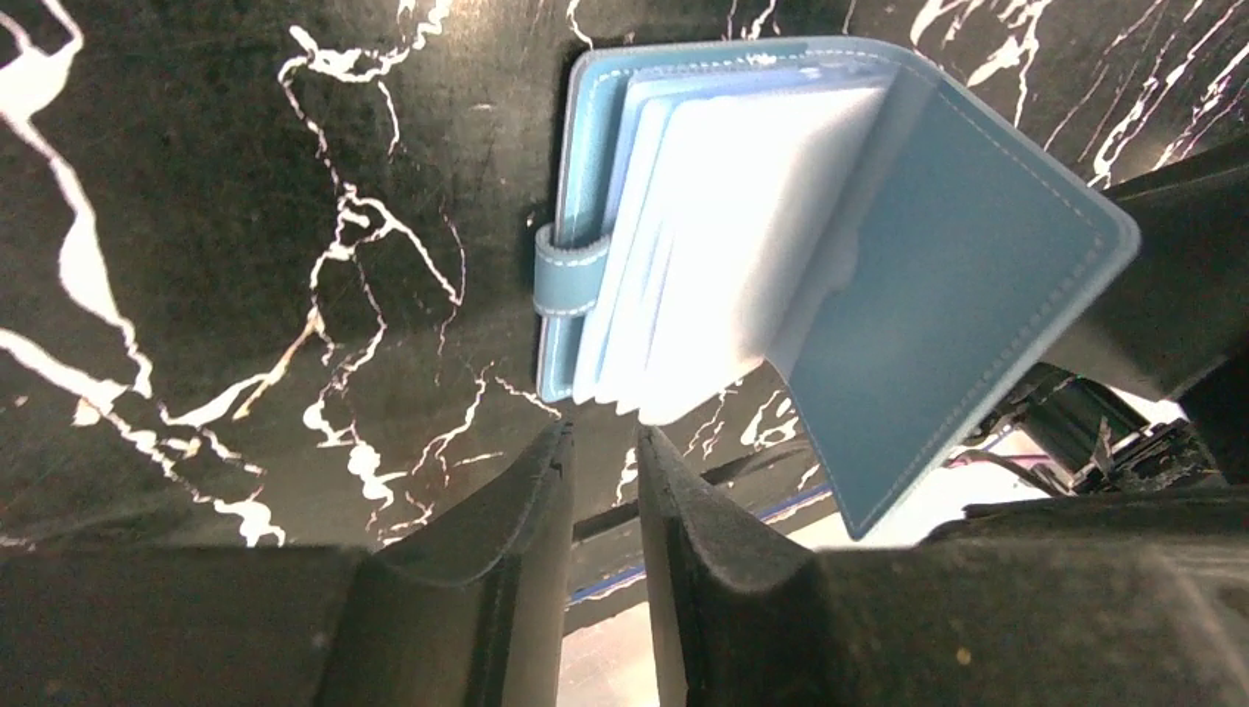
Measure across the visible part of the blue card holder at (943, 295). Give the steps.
True span ≈ 10.1 cm
Edges: (562, 152), (1035, 360)
Span in pixels = √((1035 − 562)² + (360 − 152)²) = 517 px
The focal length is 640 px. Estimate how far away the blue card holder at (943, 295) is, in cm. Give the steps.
Depth = focal length × true span / span in pixels = 640 × 10.1 / 517 = 12.5 cm
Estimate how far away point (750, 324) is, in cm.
19.6
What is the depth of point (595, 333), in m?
0.17
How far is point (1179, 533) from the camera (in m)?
0.08
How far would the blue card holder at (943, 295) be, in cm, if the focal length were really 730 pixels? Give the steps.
Depth = focal length × true span / span in pixels = 730 × 10.1 / 517 = 14.3 cm
